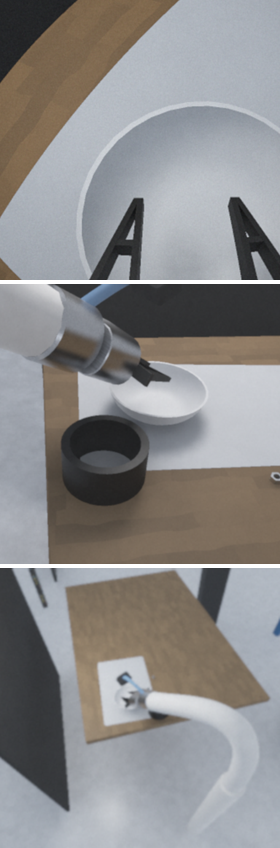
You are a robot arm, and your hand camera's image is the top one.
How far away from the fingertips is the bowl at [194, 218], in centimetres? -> roughly 4.9 centimetres
